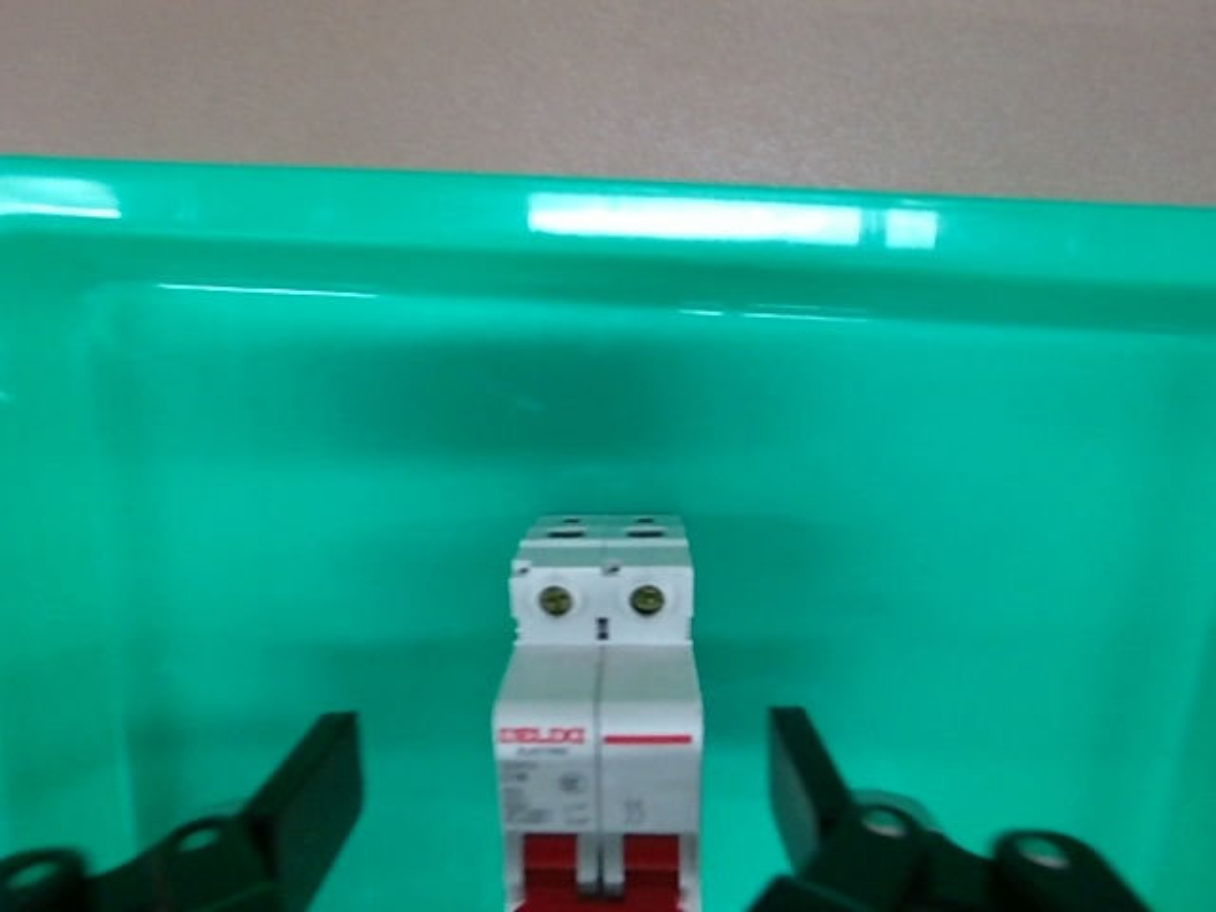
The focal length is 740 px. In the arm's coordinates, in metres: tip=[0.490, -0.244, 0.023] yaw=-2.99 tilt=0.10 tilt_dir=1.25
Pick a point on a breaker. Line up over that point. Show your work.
Breaker: at (599, 741)
Going straight down, the gripper lands at: (563, 726)
Error right in the picture ~ 0.010 m
Error up in the picture ~ 0.020 m (measured parallel to the ground, though from here the point appears below the landing spot)
Picture right, in the arm's axes = (cos(yaw), sin(yaw)) = (cos(-2.99), sin(-2.99)) = (-0.989, -0.151)
Picture up, in the arm's axes = (-sin(yaw), cos(yaw)) = (0.151, -0.989)
Move = error right * picture right + error up * picture up = 0.010 * (-0.989, -0.151) + 0.020 * (0.151, -0.989) = (-0.007, -0.021) m
Goal = tip + move = (0.490, -0.244) + (-0.007, -0.021) = (0.483, -0.265) m
Distance to move = sqrt((-0.007)**2 + (-0.021)**2) = 0.022 m
Already lined up (within 0.02 m)? 0.022 >= 0.02, so no
